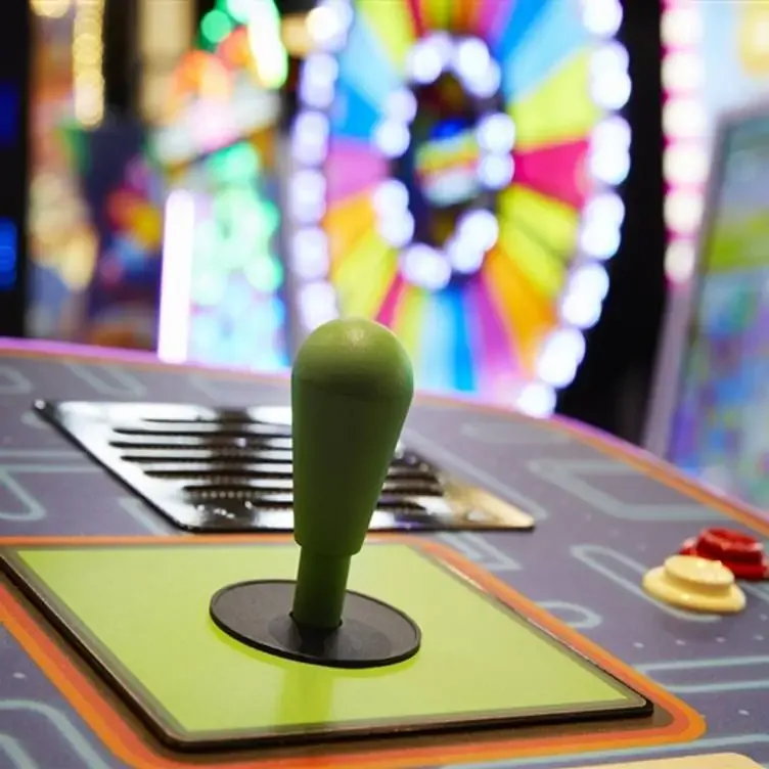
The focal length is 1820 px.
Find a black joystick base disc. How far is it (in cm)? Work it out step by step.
Position in the image: (307, 643)
Edge pixels: (211, 608), (417, 645)
Span in the image = √((417 - 211)² + (645 - 608)²) = 209 px
True span ≈ 4.8 cm
Depth = focal length × true span / span in the image = 1820 × 4.8 / 209 = 41.8 cm
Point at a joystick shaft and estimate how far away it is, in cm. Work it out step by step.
Position in the image: (332, 506)
Edge pixels: (308, 663), (360, 322)
Span in the image = √((360 - 308)² + (663 - 322)²) = 345 px
True span ≈ 7.5 cm
Depth = focal length × true span / span in the image = 1820 × 7.5 / 345 = 39.6 cm
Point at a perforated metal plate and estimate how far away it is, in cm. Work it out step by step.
Position in the image: (252, 470)
Edge pixels: (35, 405), (530, 524)
Span in the image = √((530 - 35)² + (524 - 405)²) = 509 px
True span ≈ 15.0 cm
Depth = focal length × true span / span in the image = 1820 × 15.0 / 509 = 53.6 cm
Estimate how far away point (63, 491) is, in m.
0.488
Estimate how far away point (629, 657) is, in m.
0.439
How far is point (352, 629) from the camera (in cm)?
41.8
